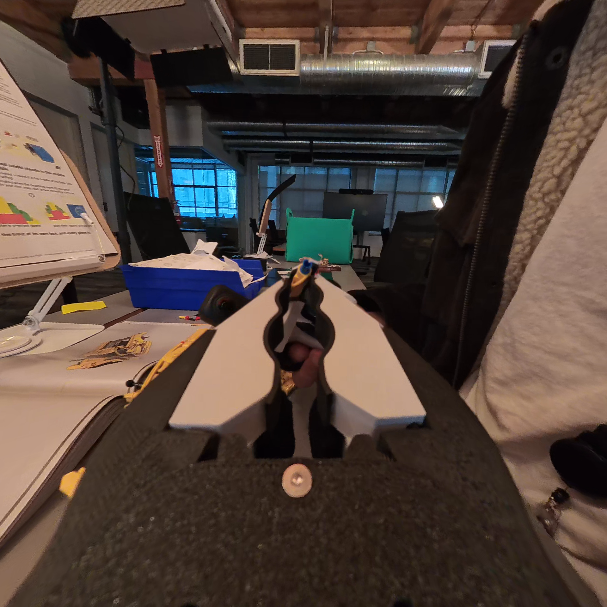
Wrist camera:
The distance from the camera to the tilted stand seen at (42, 197) comes out to 39.7cm.
The distance from the camera to the blue pin seen at (309, 265) comes out to 14.1cm.
The distance from the camera to the grey counter seen at (119, 310) comes out to 59.4cm.
The distance from the camera to the green fabric box seen at (318, 238) comes out to 149.0cm.
The distance from the camera to the spot at pixel (404, 333) comes out to 35.8cm.
The distance from the camera to the spot at pixel (354, 49) comes out to 343.8cm.
